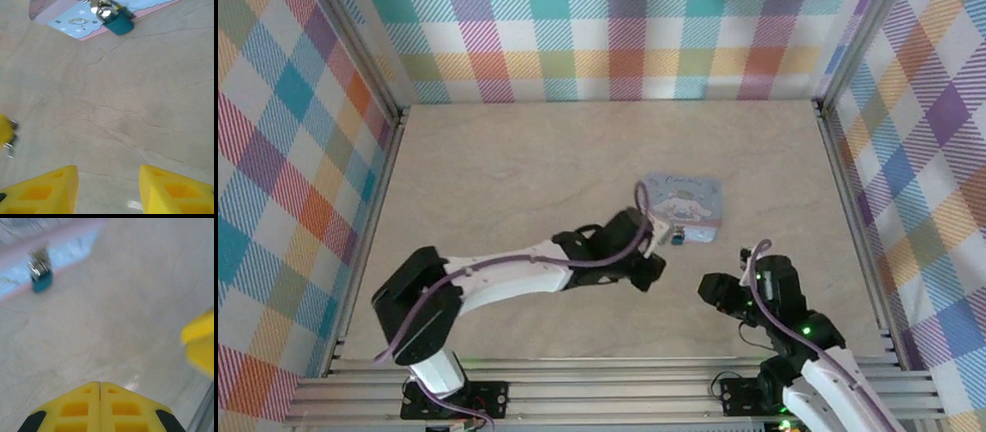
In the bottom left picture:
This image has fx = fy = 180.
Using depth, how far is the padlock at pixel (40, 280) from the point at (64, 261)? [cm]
I'd say 4.0 cm.

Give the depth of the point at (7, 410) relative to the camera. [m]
Looks like 0.166 m.

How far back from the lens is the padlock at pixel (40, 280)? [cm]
Looks like 18.4 cm.

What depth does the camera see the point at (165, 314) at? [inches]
The camera is 10.6 in from the point at (165, 314).

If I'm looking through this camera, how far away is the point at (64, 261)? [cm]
Maybe 20.5 cm.

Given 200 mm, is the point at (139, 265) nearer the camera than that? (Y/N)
N.

